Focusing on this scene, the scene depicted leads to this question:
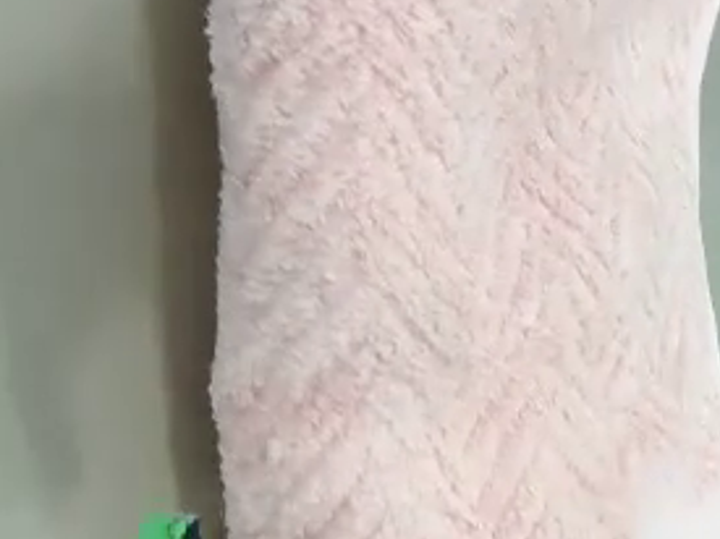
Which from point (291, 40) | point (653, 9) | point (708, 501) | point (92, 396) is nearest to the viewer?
point (291, 40)

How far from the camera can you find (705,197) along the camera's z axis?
406mm

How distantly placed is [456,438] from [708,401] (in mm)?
111

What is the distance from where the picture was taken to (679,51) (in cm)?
24.9

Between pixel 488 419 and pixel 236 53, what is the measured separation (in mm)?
83

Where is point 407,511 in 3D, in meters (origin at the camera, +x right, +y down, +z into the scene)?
(0.008, 0.044, 0.169)

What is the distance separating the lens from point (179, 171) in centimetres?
19.0

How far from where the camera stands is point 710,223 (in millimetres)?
412

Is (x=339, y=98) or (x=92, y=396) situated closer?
(x=339, y=98)

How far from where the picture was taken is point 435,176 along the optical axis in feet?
0.539

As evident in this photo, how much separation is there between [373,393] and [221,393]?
0.094 feet

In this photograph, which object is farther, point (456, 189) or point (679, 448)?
point (679, 448)

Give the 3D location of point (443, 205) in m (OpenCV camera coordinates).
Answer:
(0.015, -0.011, 0.166)

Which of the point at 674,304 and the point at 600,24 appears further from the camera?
the point at 674,304

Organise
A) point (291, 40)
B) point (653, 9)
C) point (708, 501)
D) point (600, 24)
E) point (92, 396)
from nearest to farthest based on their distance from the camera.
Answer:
point (291, 40) → point (92, 396) → point (600, 24) → point (653, 9) → point (708, 501)

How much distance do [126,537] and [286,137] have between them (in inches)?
3.42

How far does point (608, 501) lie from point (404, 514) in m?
0.065

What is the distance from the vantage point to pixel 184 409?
0.635 ft

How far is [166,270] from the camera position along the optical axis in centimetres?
18.9

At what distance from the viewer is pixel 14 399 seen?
163 mm

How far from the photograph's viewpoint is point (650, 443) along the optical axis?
0.732 ft

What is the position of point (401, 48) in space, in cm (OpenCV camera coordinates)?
(0.7, -3.7, 15.8)

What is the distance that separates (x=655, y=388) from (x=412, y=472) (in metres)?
0.084
